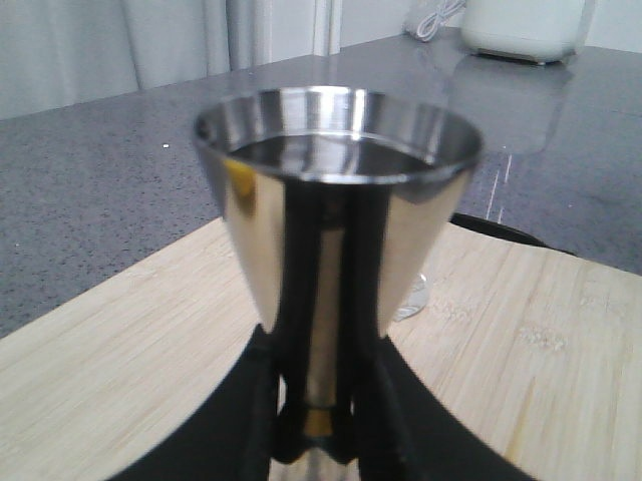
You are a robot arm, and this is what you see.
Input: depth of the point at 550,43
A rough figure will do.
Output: The depth is 0.84m.
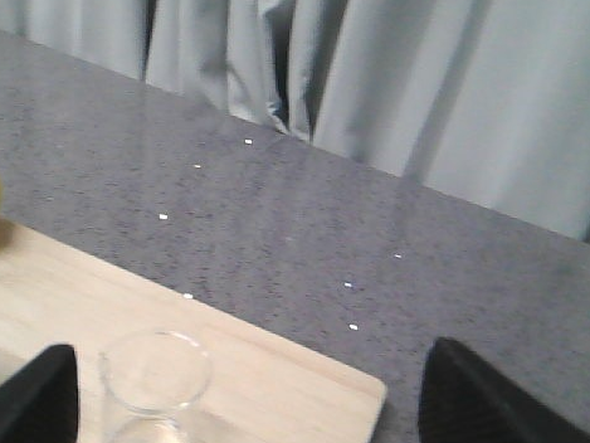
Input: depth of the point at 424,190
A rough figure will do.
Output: The depth is 0.64m.
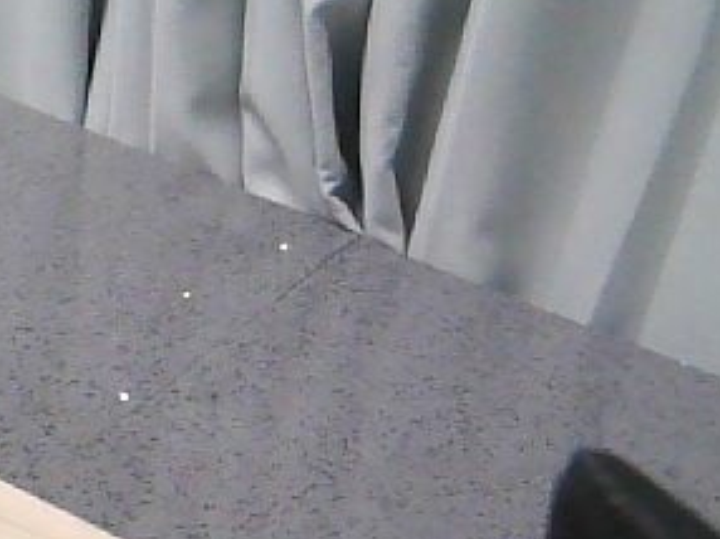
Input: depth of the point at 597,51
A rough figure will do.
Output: The depth is 0.65m.
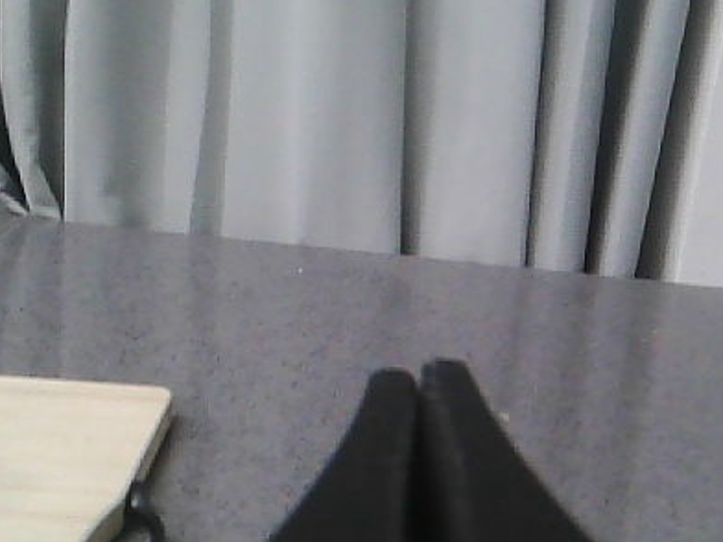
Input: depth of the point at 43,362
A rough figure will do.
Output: The depth is 0.55m.
